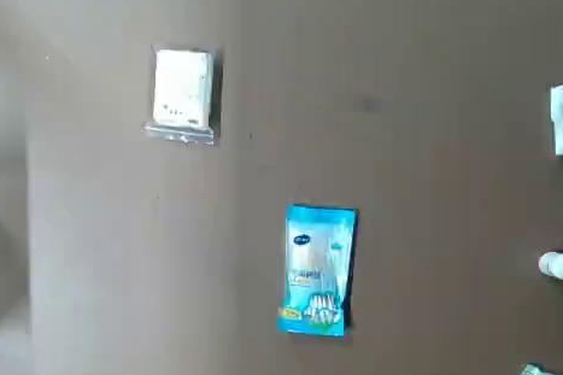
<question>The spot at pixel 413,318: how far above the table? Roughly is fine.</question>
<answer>About 0cm</answer>
